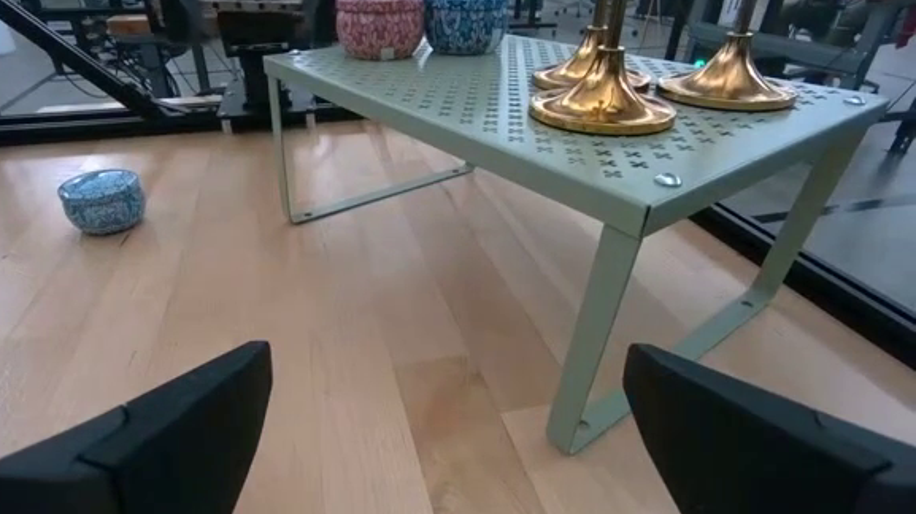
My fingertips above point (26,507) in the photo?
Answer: yes
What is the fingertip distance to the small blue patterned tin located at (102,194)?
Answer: around 41.0 cm
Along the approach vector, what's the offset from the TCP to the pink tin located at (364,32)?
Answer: around 29.6 cm
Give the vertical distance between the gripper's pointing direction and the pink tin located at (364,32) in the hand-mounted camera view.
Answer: up: 9.1 cm
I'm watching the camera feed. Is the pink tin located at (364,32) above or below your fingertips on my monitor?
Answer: above
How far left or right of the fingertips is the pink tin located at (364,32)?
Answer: left: 4.0 cm
